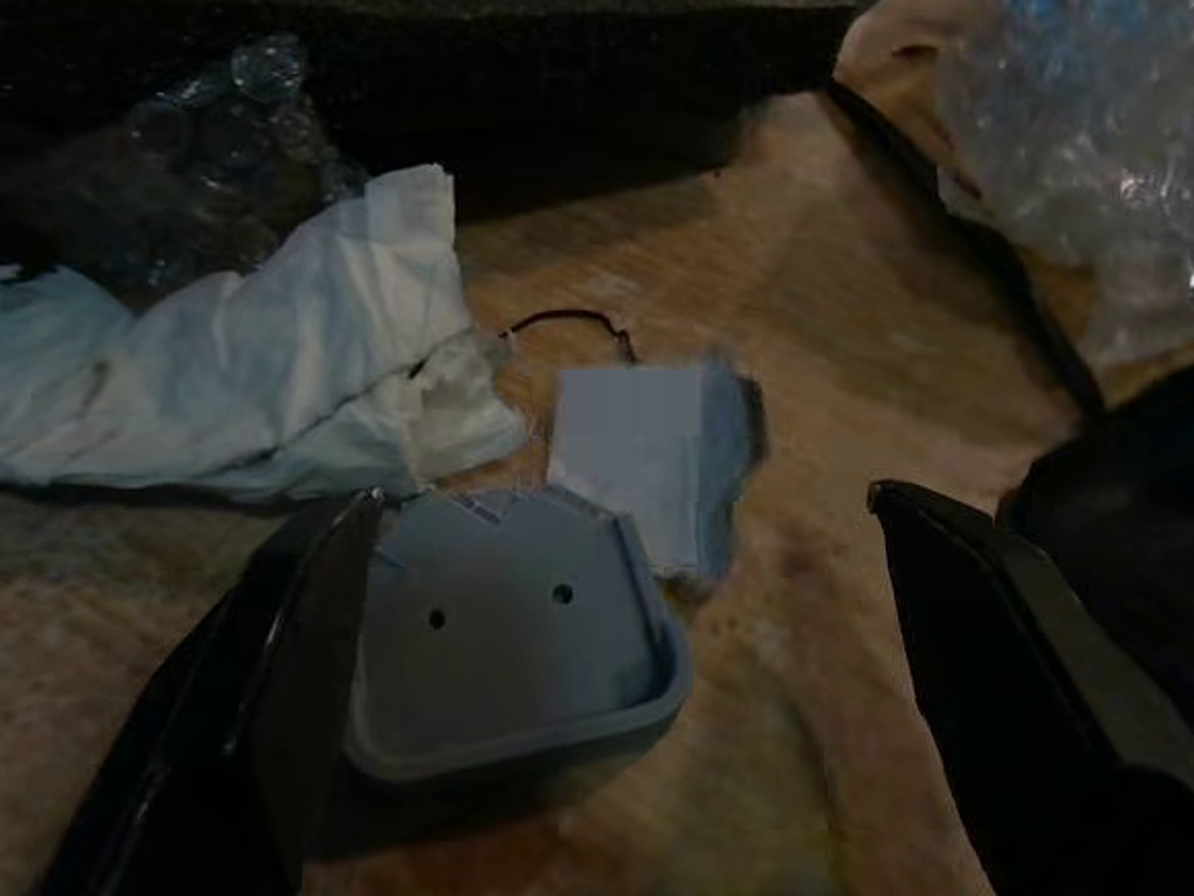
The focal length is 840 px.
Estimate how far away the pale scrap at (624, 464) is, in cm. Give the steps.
Actual size ≈ 3.2 cm
Endpoints: (549, 456), (747, 478)
Apparent size = √((747 − 549)² + (478 − 456)²) = 199 px
Distance from the camera = focal length × actual size / apparent size = 840 × 3.2 / 199 = 13.5 cm
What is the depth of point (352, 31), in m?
0.125
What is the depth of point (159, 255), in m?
0.129
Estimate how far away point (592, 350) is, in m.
0.164
